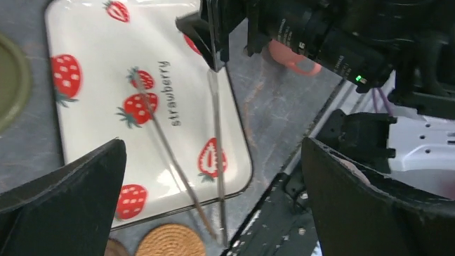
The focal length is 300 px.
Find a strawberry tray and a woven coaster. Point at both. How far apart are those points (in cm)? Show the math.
Strawberry tray: pixel (113, 34), depth ≈ 47.2 cm
Woven coaster: pixel (170, 251), depth ≈ 40.7 cm
Difference across the image ≈ 32.2 cm
Depth difference = 47.2 - 40.7 = 6.5 cm
Distance = sqrt(difference across the image^2 + depth difference^2) = sqrt(32.2^2 + 6.5^2) = 32.8 cm
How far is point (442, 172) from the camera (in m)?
0.62
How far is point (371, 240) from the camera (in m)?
0.08
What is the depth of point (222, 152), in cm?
47.6
